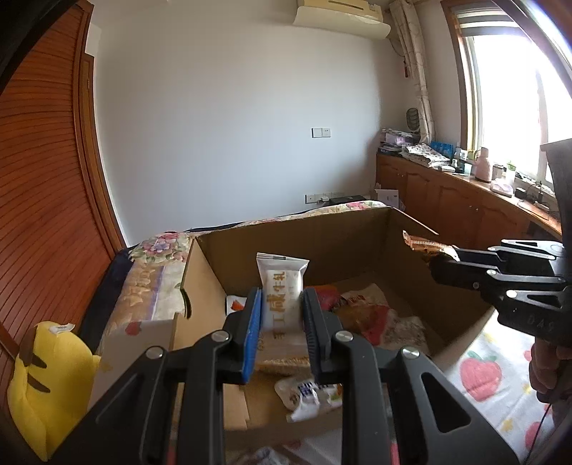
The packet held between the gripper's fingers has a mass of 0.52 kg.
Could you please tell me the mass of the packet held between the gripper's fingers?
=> 0.52 kg
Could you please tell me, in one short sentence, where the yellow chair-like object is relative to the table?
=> The yellow chair-like object is next to the table, on its left side.
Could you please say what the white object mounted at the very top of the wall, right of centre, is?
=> An air conditioner
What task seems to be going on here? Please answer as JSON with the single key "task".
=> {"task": "moving a packet into or out of a box with a gripper"}
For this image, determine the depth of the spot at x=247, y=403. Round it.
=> I'd say 7 inches.
